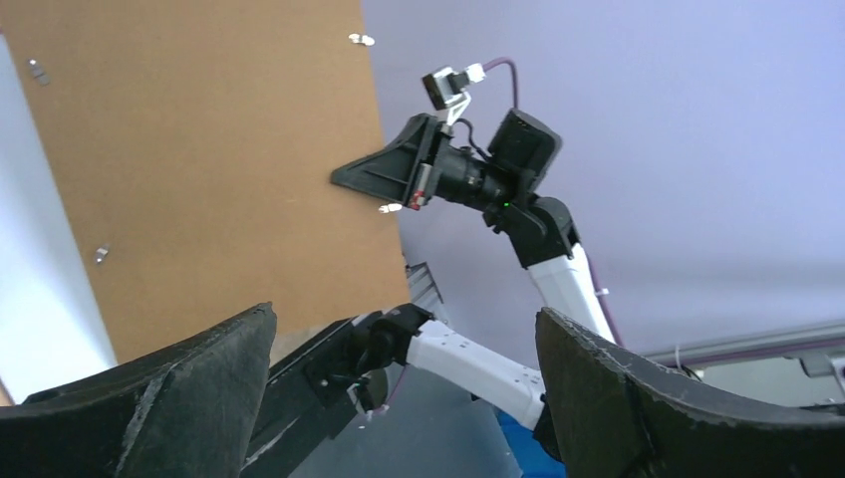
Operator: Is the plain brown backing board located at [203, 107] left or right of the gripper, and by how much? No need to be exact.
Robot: For the plain brown backing board located at [203, 107]: 21 centimetres to the left.
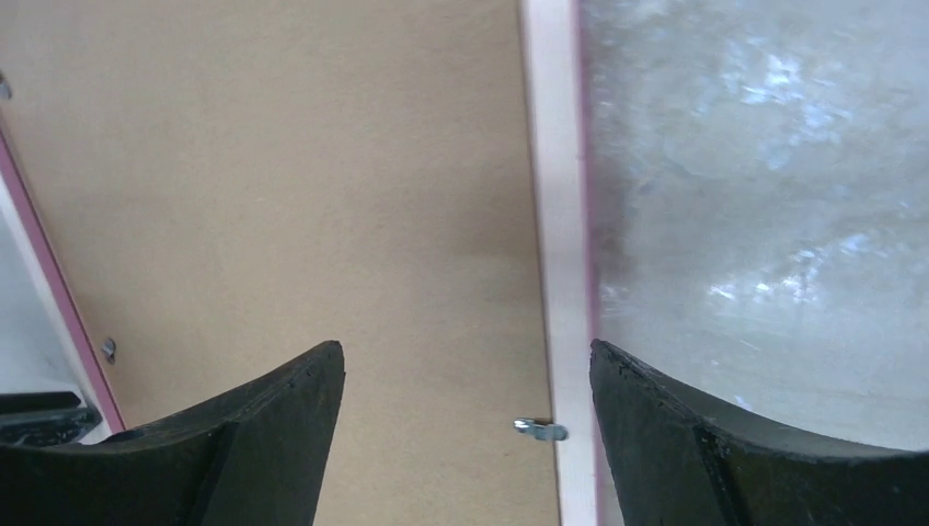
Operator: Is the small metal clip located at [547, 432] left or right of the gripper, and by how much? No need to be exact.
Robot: For the small metal clip located at [547, 432]: 4 centimetres to the right.
